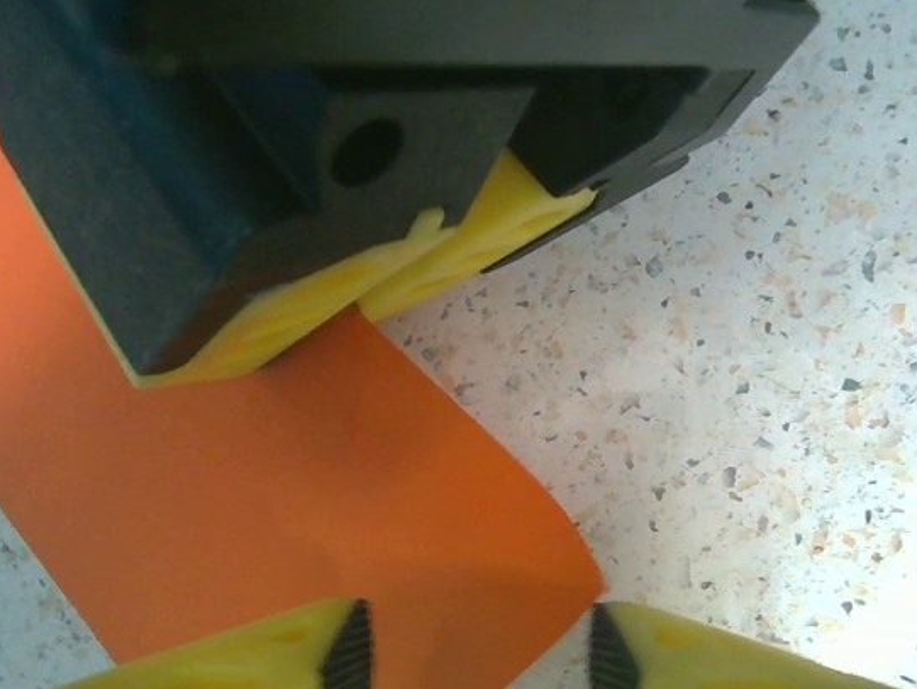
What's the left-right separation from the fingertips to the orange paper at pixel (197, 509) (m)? 0.059 m to the left
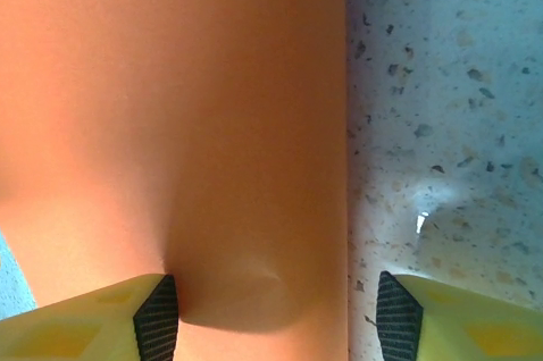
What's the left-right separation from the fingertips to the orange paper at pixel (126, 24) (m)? 0.024 m to the left
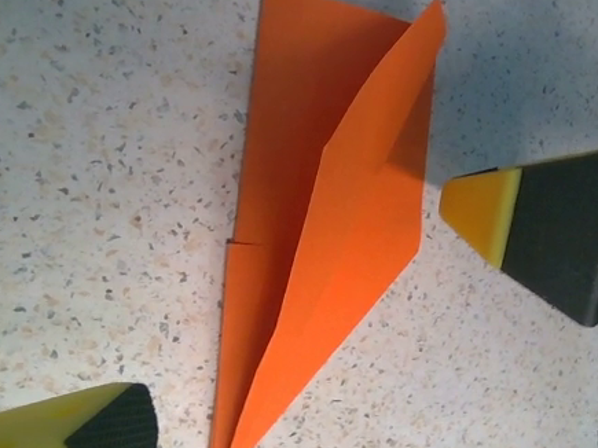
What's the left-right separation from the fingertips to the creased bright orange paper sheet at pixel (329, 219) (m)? 0.019 m to the left
